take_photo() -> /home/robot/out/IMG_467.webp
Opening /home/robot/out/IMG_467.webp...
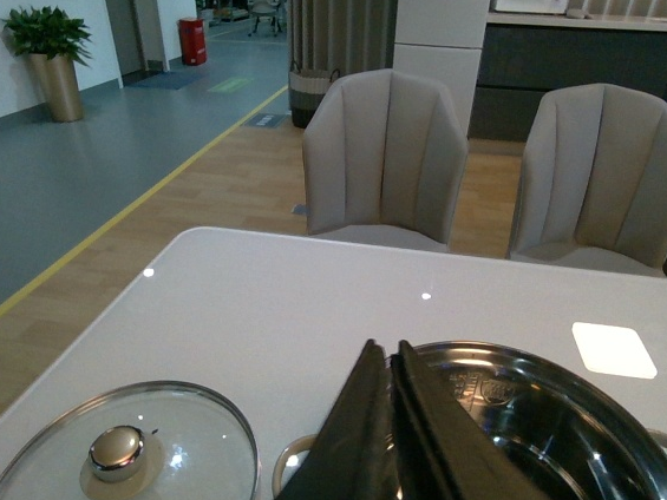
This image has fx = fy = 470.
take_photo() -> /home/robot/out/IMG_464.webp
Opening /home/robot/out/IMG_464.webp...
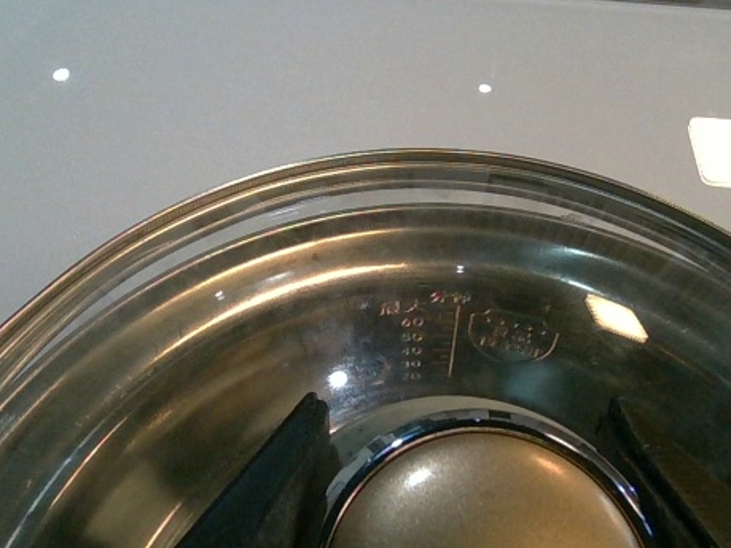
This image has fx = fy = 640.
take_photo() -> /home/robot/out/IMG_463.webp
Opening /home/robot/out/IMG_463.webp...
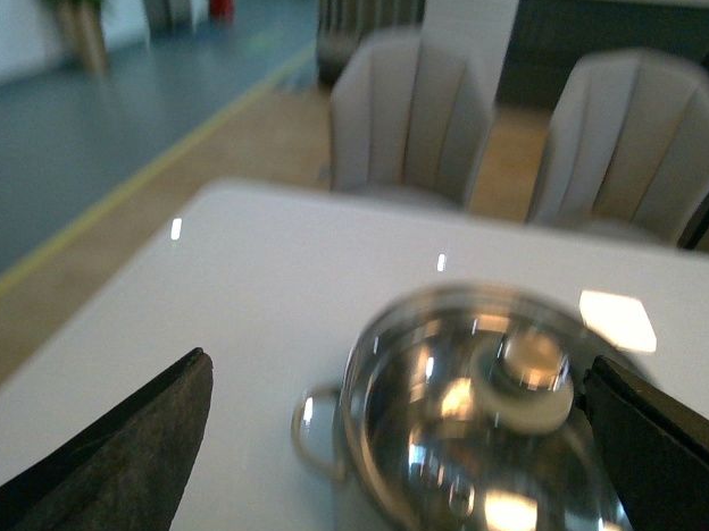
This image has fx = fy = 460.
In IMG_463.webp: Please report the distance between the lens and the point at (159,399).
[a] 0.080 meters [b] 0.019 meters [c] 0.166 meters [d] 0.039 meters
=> a
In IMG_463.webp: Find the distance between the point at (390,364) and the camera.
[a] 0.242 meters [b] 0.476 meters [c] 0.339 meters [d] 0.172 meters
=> c
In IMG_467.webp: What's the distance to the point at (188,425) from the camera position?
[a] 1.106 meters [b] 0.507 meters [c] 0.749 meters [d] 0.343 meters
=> b
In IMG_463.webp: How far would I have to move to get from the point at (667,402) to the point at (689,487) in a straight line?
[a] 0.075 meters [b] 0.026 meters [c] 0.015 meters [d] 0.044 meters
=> c
